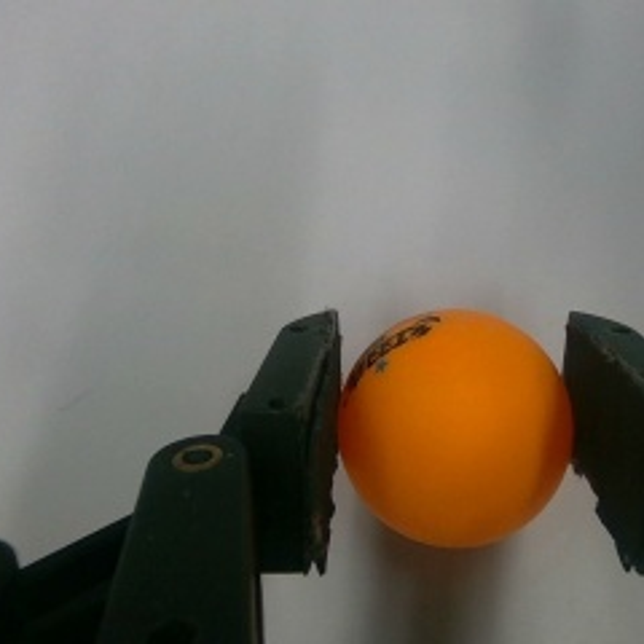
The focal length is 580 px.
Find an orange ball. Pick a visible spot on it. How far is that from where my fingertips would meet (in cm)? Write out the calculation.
Where the fingertips would meet: pixel (452, 360), depth ≈ 11.4 cm
Orange ball: pixel (454, 414), depth ≈ 7.4 cm
Ahead = object depth - fingertip depth = 7.4 - 11.4 = -4.0 cm
Right of the fingertips ≈ -0.3 cm
Down from the fingertips ≈ 0.4 cm
Distance = √(ahead² + right² + down²) = √((-4.0)² + (-0.3)² + 0.4²) = 4.0 cm
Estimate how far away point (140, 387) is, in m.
0.133
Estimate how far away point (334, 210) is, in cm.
14.3
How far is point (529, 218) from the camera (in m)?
0.141
